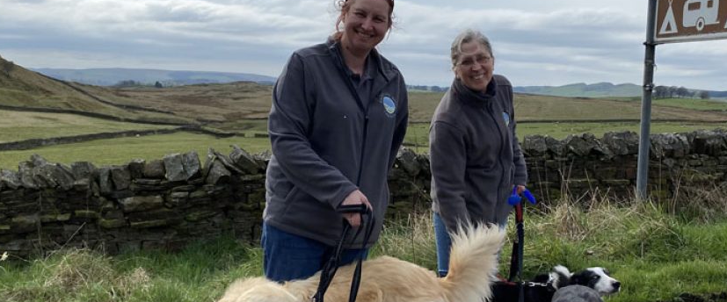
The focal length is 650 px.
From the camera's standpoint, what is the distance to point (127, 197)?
28.9 ft

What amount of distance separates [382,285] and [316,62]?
3.77ft

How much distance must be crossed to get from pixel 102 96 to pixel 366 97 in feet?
160

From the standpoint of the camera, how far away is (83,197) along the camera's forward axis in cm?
876

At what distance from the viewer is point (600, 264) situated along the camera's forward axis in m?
6.29

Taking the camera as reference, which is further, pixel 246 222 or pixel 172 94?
pixel 172 94

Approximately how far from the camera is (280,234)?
3.23 m

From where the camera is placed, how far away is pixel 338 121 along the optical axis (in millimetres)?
3123

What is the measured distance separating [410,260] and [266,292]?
3906 mm

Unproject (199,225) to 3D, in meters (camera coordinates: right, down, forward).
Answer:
(-2.21, 1.00, 9.05)

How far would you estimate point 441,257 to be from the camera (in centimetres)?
441

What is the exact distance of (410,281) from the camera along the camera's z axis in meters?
3.30

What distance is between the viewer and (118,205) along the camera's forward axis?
29.0ft

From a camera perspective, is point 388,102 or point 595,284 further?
point 595,284

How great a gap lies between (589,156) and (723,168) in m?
2.37

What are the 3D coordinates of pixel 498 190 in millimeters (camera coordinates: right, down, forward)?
(906, 262, 4289)

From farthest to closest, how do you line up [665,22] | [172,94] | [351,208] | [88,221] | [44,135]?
[172,94]
[44,135]
[88,221]
[665,22]
[351,208]

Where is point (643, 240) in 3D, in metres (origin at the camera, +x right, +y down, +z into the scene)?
(3.00, 0.96, 6.76)

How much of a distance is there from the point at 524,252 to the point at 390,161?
3456mm

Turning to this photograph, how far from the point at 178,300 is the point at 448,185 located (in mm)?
2509

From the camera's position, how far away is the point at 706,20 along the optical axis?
6.47m

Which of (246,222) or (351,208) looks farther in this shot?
(246,222)

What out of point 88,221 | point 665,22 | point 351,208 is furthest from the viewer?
point 88,221
